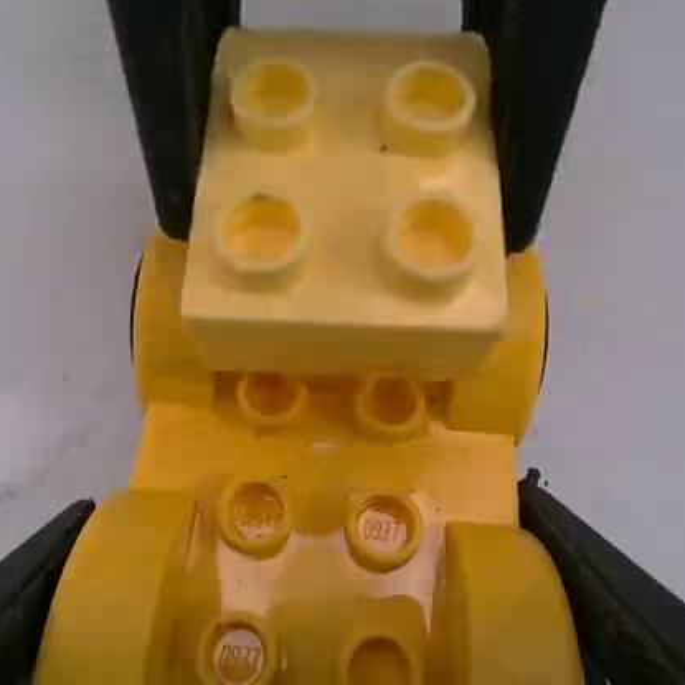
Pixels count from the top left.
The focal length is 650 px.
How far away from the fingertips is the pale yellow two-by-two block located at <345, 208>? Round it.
5 cm.
